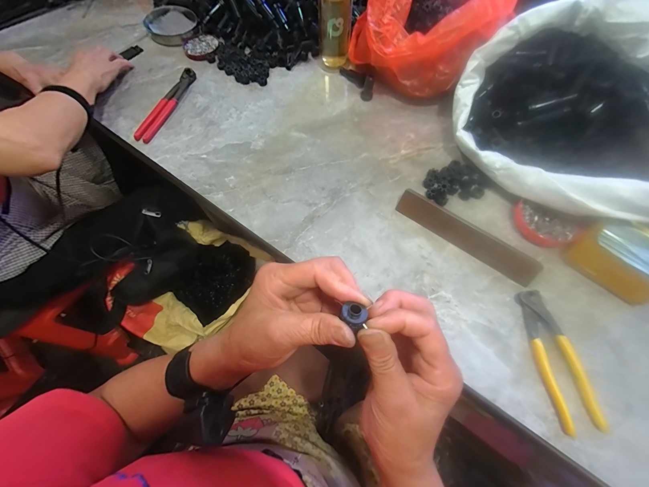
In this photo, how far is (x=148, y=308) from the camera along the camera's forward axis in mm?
677

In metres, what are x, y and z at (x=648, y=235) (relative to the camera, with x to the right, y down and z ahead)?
(0.445, -0.011, 0.384)

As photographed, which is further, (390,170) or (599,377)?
(390,170)

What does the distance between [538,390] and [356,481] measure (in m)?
0.29

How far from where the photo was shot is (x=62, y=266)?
2.004 feet

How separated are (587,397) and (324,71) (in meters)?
0.70

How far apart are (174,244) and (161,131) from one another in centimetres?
23.7

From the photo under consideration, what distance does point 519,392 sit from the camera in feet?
1.12

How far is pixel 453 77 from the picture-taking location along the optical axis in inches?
20.47

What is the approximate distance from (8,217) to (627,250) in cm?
109.0

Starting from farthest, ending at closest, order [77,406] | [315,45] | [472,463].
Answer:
[472,463], [315,45], [77,406]

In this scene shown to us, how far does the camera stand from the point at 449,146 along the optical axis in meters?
0.52

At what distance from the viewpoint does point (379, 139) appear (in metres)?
0.53

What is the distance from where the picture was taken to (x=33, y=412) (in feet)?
0.82

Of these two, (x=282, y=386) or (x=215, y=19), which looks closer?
(x=282, y=386)

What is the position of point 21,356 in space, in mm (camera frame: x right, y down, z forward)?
(-991, 367, 913)

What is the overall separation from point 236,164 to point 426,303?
16.51 inches

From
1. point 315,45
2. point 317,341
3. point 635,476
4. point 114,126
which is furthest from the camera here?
point 315,45

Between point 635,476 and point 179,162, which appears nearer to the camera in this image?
point 635,476

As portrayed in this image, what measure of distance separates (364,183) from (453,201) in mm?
149

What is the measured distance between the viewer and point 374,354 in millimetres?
201

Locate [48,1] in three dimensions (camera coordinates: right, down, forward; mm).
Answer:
(-714, -625, 723)

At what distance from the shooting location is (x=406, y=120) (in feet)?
1.80
